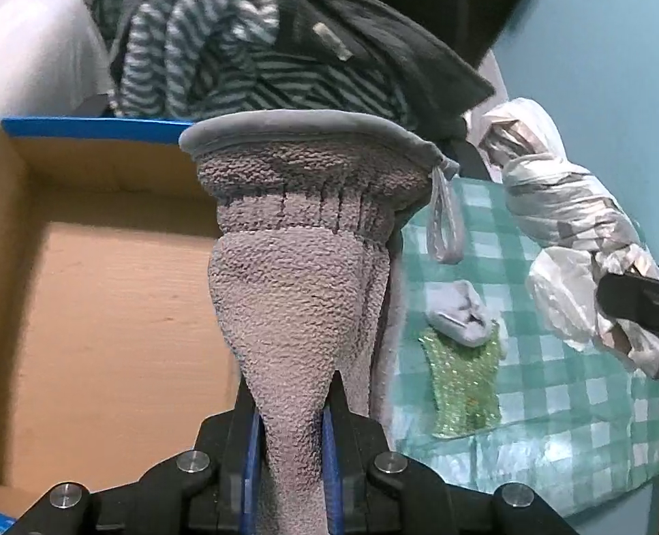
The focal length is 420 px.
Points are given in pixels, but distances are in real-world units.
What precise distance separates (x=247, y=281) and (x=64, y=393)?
29.4 centimetres

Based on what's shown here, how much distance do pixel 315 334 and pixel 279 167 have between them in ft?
0.140

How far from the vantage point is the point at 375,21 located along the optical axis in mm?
463

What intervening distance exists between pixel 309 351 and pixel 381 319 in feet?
0.120

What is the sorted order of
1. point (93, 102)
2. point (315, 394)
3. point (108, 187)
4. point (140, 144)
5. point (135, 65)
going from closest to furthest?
1. point (315, 394)
2. point (140, 144)
3. point (108, 187)
4. point (135, 65)
5. point (93, 102)

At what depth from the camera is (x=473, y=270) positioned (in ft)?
1.385

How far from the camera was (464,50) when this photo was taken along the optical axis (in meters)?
0.506

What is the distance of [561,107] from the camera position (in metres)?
0.773

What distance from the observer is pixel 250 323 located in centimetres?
10.1

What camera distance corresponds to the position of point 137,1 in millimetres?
372

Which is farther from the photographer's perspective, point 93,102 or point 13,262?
point 93,102

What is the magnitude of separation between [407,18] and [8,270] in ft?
1.754

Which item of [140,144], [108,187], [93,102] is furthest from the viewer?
[93,102]

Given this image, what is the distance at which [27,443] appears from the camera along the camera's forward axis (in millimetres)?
265

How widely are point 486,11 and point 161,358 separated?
1.132 metres

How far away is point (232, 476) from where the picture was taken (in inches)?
2.86

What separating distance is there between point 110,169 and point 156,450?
0.245 meters

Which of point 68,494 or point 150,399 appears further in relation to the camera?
point 150,399

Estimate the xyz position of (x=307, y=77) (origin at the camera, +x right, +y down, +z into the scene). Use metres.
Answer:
(-0.026, -0.266, 0.543)

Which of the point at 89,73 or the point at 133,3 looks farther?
the point at 89,73

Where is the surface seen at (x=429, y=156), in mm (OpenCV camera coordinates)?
(30, -32, 117)

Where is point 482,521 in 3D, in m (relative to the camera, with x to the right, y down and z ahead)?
(0.031, 0.049, 0.067)

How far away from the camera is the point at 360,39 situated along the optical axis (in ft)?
1.562
